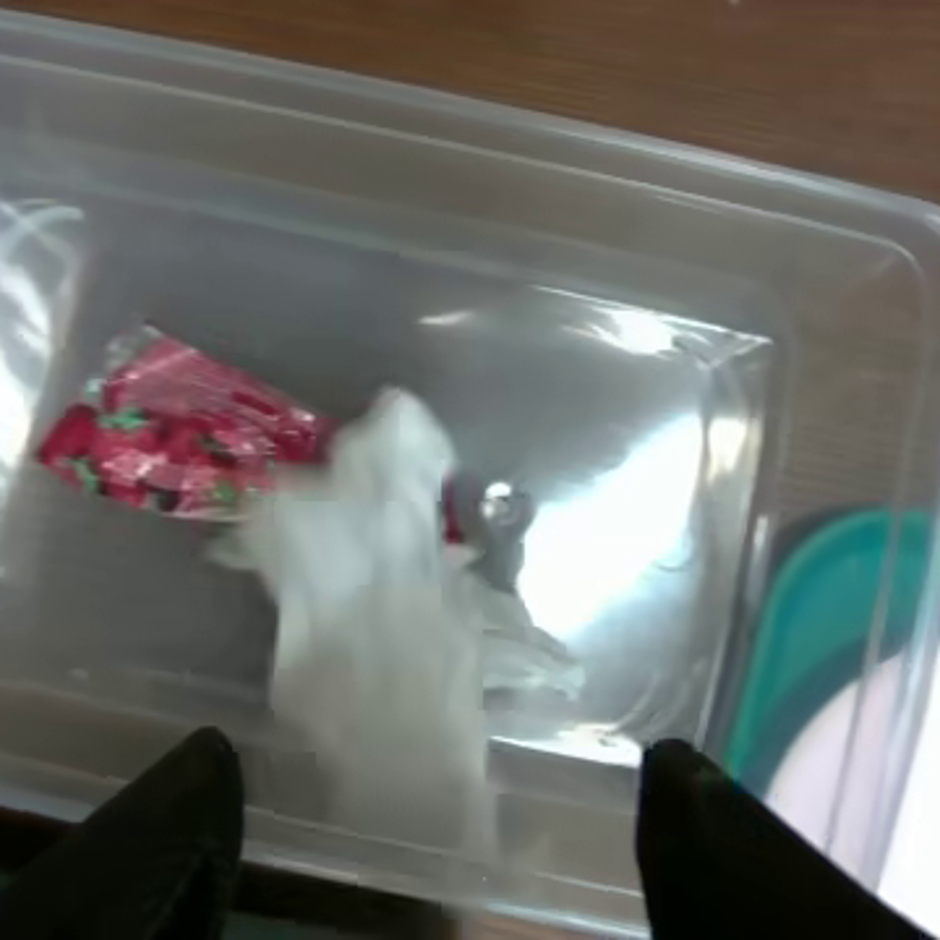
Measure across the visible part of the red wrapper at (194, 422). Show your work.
Actual size ≈ 4.8 cm
Edges: (149, 509), (224, 365)
Apparent size = √((224 - 149)² + (509 - 365)²) = 162 px
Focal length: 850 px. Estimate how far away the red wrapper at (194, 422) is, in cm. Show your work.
Depth = focal length × actual size / apparent size = 850 × 4.8 / 162 = 25.2 cm
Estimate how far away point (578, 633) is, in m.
0.297
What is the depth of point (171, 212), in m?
0.303
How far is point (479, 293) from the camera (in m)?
0.302
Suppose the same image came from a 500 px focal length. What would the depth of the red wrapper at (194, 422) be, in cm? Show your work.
Depth = focal length × actual size / apparent size = 500 × 4.8 / 162 = 14.8 cm
